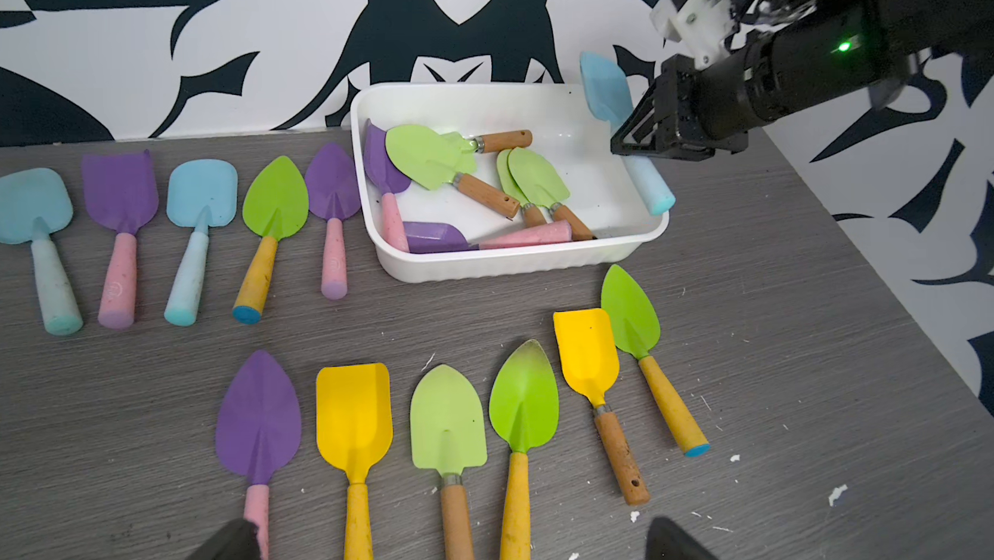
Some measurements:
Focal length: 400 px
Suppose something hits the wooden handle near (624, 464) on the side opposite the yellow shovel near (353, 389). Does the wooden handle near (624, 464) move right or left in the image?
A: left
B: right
A
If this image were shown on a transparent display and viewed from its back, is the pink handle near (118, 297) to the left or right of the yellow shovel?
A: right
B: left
A
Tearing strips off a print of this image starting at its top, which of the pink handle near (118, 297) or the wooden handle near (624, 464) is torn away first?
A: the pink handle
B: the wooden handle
A
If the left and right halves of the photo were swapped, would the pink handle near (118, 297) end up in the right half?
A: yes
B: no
A
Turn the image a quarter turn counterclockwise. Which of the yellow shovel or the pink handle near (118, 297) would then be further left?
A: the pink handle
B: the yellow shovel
A
